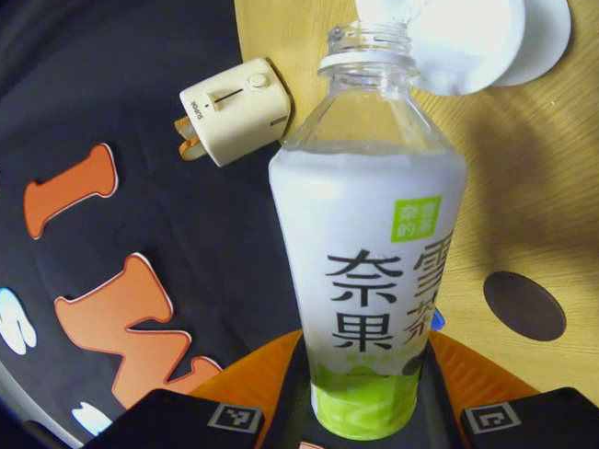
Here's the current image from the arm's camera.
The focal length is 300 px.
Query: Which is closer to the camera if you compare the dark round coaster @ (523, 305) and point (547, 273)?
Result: Point (547, 273).
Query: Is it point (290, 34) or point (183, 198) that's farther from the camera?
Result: Point (183, 198) lies farther out.
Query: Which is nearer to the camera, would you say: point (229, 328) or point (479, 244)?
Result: Point (479, 244), it seems.
